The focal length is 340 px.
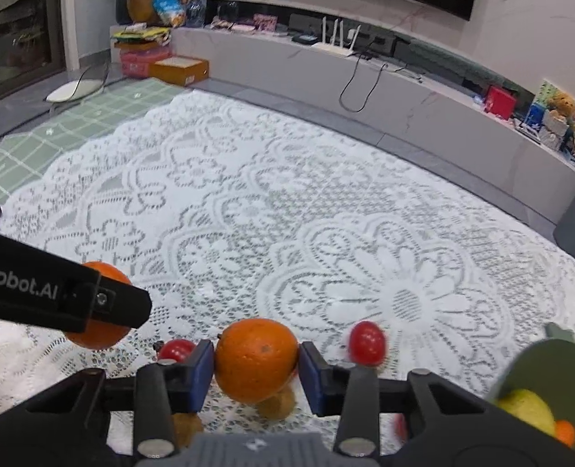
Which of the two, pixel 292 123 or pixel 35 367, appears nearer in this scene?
pixel 35 367

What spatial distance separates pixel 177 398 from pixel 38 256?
57 mm

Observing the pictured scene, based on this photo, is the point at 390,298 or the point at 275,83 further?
the point at 275,83

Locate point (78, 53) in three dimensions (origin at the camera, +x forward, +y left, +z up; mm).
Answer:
(1990, 1529, 1427)

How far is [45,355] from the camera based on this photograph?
0.644 ft

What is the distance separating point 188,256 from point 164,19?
2164 millimetres

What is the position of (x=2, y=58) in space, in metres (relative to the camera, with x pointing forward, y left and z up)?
(1.653, 2.075, 1.415)

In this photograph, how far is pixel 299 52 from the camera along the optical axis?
1.568 metres

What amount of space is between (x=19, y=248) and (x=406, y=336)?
0.271 m

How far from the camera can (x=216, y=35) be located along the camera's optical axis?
5.592ft

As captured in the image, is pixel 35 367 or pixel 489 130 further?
pixel 489 130

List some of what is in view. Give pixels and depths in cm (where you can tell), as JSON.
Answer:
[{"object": "white lace tablecloth", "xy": [308, 215]}, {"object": "long grey low cabinet", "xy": [400, 88], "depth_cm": 144.5}, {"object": "green checked mat", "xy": [88, 120], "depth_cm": 47.9}, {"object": "green bowl", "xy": [560, 371]}, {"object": "glass door", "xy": [2, 28]}, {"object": "white router", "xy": [333, 44], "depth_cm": 162.4}]

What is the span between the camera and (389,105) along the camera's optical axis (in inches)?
59.79

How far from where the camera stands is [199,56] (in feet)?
5.999

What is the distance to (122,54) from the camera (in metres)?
1.822

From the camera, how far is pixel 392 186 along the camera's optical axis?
435 mm

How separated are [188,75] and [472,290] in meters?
1.866

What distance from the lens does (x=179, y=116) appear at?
0.507 meters
